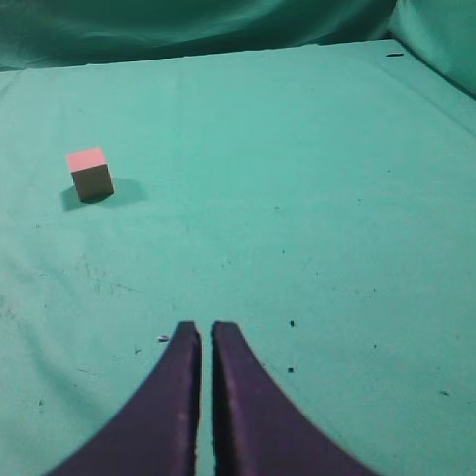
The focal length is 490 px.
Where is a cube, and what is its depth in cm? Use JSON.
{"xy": [87, 164], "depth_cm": 41.0}
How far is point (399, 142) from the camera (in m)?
0.443
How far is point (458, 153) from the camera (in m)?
0.419
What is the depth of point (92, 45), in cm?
67.2
